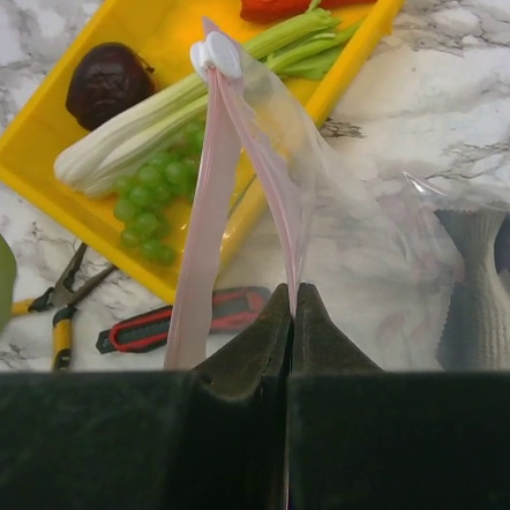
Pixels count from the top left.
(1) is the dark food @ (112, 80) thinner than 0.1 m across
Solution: Yes
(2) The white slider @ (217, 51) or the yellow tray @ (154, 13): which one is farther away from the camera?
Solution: yellow tray
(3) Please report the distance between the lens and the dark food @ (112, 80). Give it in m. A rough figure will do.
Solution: 0.40
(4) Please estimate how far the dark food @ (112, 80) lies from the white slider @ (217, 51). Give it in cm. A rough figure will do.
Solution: 31
